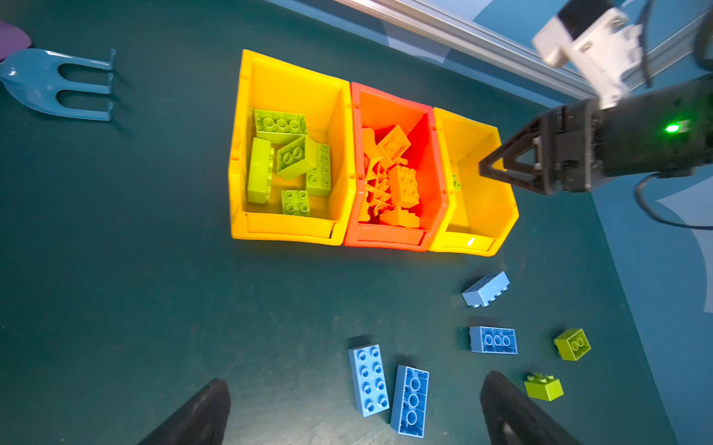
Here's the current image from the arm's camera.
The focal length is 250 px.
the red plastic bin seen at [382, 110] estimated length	17.9 cm
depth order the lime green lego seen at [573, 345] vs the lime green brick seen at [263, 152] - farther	the lime green lego
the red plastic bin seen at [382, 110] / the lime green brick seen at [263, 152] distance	15.9 cm
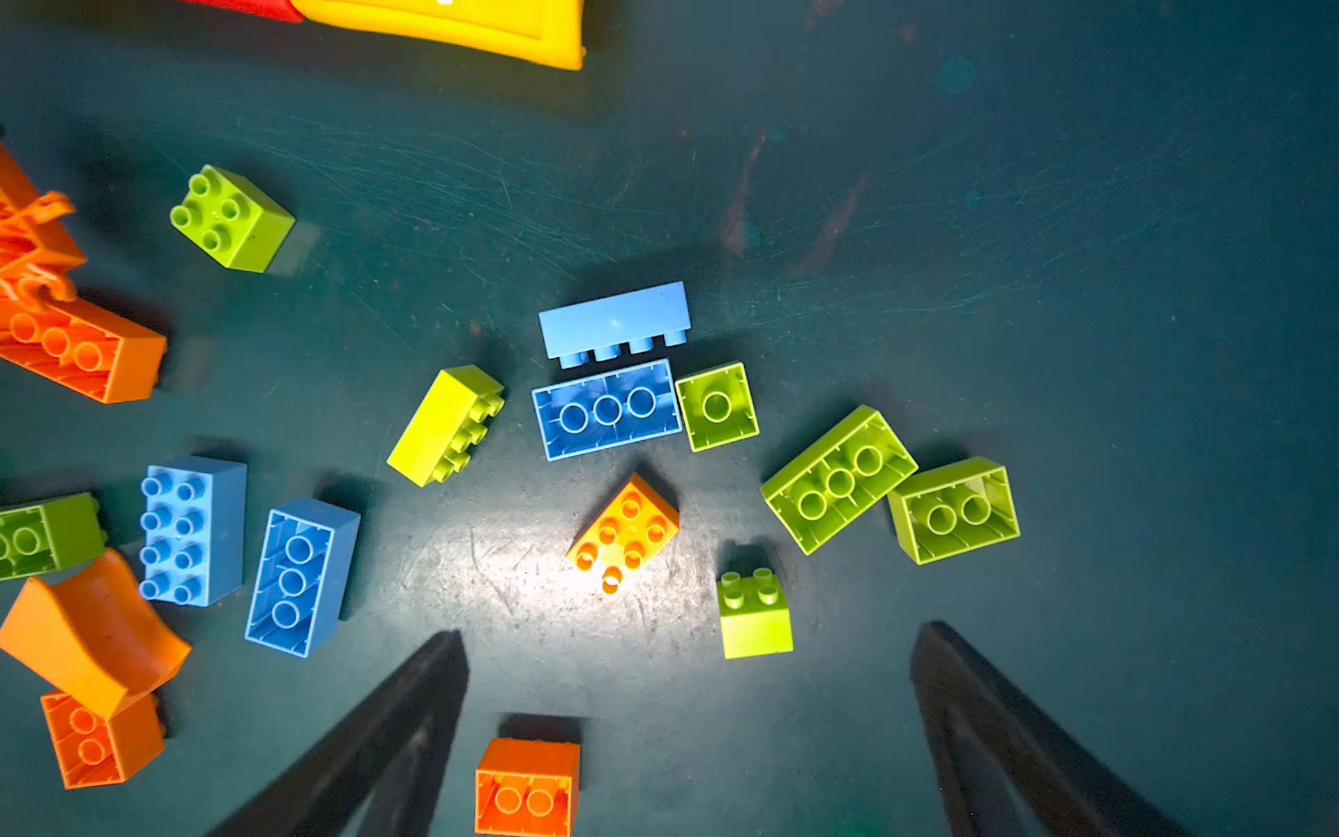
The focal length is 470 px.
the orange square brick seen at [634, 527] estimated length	4.8 cm
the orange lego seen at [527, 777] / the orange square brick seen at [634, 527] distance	12.9 cm
